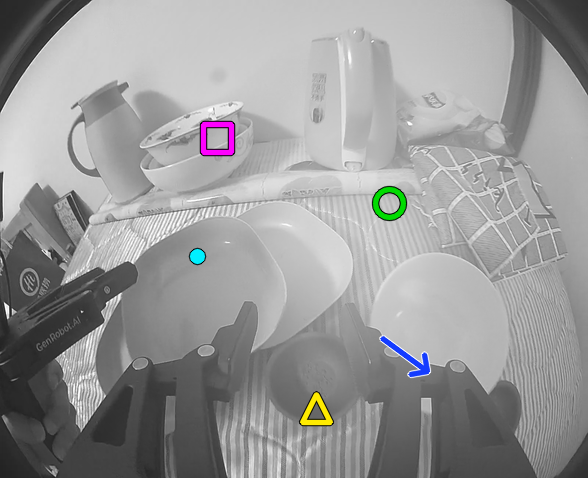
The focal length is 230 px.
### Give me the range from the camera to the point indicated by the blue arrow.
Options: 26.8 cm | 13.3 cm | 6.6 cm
6.6 cm

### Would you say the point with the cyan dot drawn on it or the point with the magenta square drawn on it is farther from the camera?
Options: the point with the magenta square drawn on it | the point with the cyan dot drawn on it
the point with the magenta square drawn on it

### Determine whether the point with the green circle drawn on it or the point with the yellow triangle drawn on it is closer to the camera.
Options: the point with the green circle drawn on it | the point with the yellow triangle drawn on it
the point with the yellow triangle drawn on it

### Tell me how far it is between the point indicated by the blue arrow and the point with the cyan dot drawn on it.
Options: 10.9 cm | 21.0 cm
21.0 cm

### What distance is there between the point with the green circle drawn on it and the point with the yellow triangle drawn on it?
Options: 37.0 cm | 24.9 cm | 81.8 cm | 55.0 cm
24.9 cm

